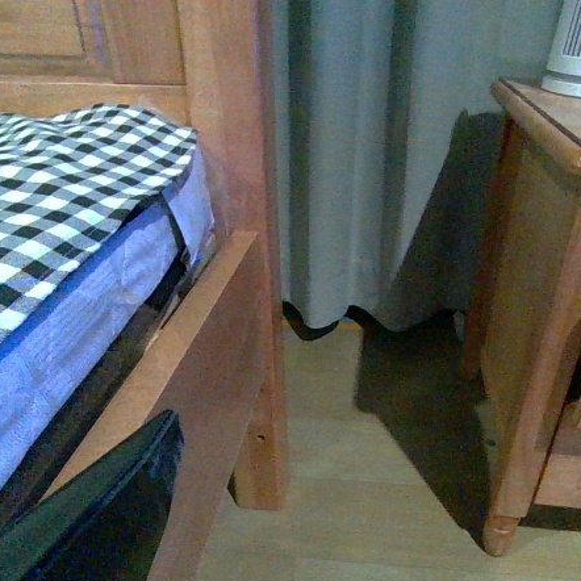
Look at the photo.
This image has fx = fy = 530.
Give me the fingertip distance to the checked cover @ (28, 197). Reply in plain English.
25.4 cm from the fingertips.
